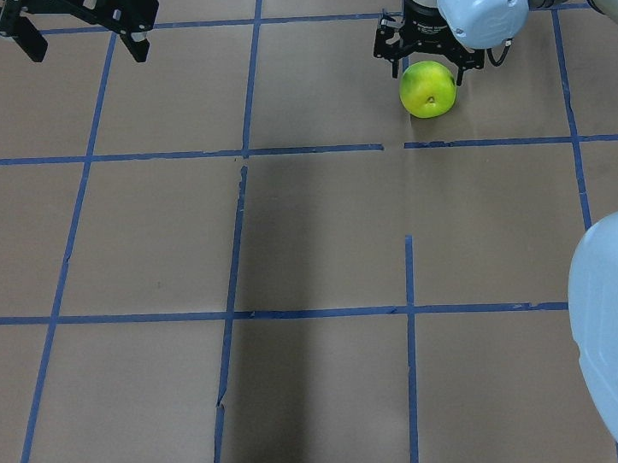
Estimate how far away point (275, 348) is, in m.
0.773
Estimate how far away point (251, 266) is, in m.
0.824
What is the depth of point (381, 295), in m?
0.795
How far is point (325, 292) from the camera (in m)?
0.798
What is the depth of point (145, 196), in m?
0.872
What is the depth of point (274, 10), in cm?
99.7
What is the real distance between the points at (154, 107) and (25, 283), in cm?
30.7
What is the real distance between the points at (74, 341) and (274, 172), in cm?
34.5
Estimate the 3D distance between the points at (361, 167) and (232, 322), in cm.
27.7
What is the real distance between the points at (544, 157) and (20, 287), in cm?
75.9
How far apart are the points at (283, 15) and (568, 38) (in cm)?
46.6
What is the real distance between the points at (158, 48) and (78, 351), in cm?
47.7
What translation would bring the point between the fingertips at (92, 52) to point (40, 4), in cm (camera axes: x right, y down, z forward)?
-0.4, -2.4, -7.1
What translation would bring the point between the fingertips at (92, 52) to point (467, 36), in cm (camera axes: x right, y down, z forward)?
33.3, -2.2, 3.8
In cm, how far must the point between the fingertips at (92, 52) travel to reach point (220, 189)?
37.4
